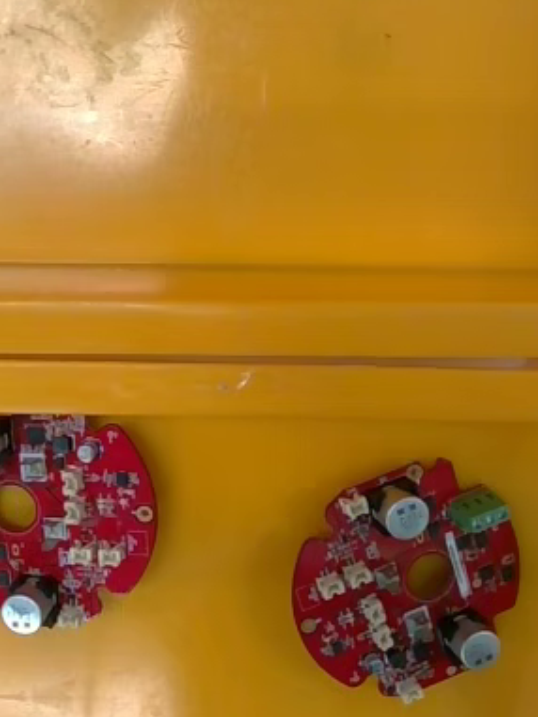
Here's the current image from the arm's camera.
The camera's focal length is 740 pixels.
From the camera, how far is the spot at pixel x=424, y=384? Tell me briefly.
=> Estimated at 208 millimetres.
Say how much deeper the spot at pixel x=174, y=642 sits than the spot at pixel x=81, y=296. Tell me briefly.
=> Roughly 72 millimetres.
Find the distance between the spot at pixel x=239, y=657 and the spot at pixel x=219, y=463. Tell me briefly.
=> Approximately 83 millimetres.
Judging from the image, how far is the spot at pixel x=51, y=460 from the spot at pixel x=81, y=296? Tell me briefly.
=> 73 millimetres or so.
